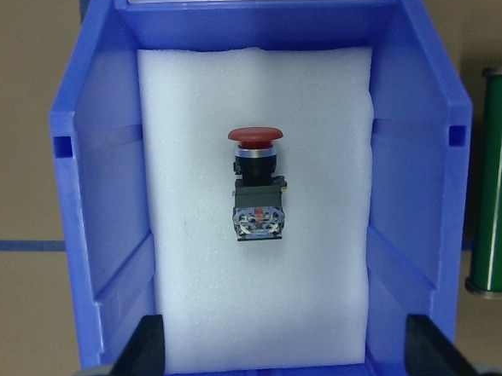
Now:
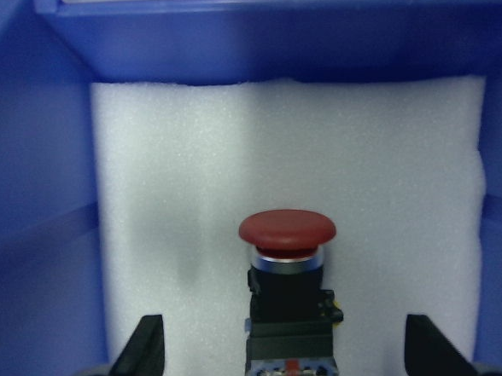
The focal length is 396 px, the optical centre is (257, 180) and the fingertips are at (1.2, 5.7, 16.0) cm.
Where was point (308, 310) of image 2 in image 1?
[267, 179]
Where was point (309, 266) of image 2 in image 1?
[267, 154]
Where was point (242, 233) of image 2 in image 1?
[229, 136]
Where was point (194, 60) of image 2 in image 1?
[200, 36]
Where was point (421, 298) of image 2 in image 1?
[336, 182]
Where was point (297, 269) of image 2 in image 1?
[261, 155]
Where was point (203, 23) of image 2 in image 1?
[206, 16]
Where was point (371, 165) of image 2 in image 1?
[306, 101]
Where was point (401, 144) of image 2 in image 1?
[323, 88]
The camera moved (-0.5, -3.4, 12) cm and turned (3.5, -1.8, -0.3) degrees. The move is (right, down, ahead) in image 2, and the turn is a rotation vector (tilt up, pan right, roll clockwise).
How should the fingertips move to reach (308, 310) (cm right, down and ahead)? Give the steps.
In image 1: (267, 179)
Lens distortion: small
With the camera's turn undone = (267, 179) rotated by (-3.5, 1.8, 0.3) degrees = (279, 203)
Parallax in y = 203 − 310 = -107 px
Pixels from centre = 203 − 180 = 23 px
Depth = (focal length × move down − pixels from centre × move ahead) / parallax = (396 × (-3.4) − 23 × 12) / (-107) = (-1346.4 − 276) / (-107) = -1622.4 / (-107) = 15.2 cm
Right of the camera = (x − centre x) × depth / focal length = (308 − 257) × 15.2 / 396 = 2.0 cm
Down from the camera = (y − centre y) × depth / focal length = (310 − 180) × 15.2 / 396 = 5.0 cm
From the fingertips = (right, down, depth) − fingertips = (2.0, 5.0, 15.2) − (1.2, 5.7, 16.0) = (0.8, -0.7, -0.8) cm
Between the fingers? yes
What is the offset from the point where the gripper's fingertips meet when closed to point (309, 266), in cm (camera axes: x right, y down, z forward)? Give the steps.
In image 1: (267, 154)
Lens distortion: small
With the camera's turn undone = (267, 154) rotated by (-3.5, 1.8, 0.3) degrees = (280, 178)
Parallax in y = 178 − 266 = -88 px
Pixels from centre = 178 − 180 = -2 px
Depth = (focal length × move down − pixels from centre × move ahead) / parallax = (396 × (-3.4) − (-2) × 12) / (-88) = (-1346.4 − (-24)) / (-88) = -1322.4 / (-88) = 15.0 cm
Right of the camera = (x − centre x) × depth / focal length = (309 − 257) × 15.0 / 396 = 2.0 cm
Down from the camera = (y − centre y) × depth / focal length = (266 − 180) × 15.0 / 396 = 3.3 cm
From the fingertips = (right, down, depth) − fingertips = (2.0, 3.3, 15.0) − (1.2, 5.7, 16.0) = (0.8, -2.4, -1.0) cm
Between the fingers? no
